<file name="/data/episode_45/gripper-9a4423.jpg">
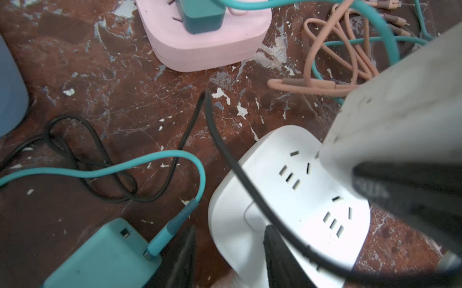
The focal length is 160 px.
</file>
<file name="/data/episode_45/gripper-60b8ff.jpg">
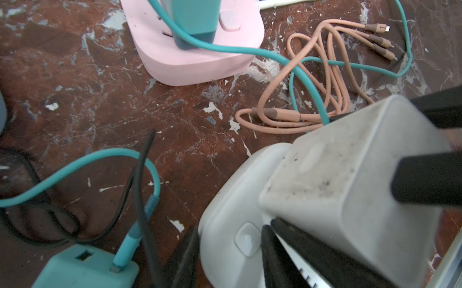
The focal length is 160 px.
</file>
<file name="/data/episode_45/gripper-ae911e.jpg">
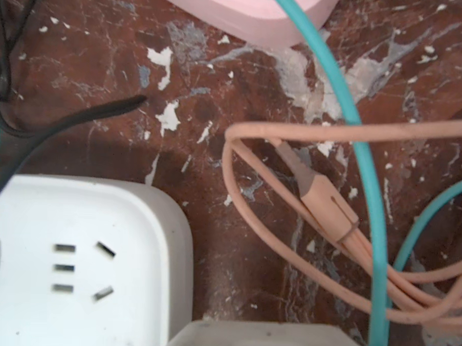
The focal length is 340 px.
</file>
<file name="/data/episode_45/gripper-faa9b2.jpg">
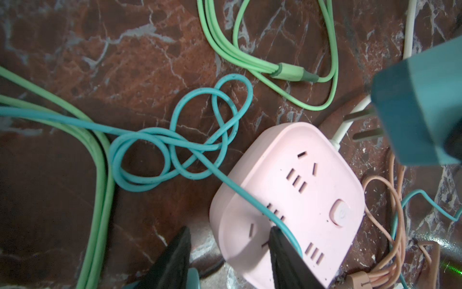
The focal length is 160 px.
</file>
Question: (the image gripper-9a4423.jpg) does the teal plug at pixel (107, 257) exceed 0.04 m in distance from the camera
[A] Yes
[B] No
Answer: A

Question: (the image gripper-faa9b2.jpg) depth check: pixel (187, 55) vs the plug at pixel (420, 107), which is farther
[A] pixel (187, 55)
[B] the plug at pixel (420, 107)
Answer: A

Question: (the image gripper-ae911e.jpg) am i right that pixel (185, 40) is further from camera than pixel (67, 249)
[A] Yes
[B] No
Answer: A

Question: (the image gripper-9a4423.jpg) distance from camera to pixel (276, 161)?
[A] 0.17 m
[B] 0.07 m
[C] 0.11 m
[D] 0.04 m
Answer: C

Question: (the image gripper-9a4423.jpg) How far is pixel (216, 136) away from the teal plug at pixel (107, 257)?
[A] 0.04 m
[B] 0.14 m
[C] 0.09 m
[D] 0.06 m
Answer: C

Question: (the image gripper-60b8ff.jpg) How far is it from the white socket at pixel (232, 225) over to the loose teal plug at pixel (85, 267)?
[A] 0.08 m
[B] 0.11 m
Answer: A

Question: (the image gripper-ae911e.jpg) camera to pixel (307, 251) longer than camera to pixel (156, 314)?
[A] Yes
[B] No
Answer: A

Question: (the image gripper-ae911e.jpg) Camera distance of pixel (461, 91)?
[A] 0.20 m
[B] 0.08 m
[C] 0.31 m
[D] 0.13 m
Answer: D

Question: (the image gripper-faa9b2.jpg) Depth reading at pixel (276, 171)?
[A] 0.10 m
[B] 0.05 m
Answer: A

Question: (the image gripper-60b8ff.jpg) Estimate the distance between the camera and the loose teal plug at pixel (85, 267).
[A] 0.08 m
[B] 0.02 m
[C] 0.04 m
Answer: A

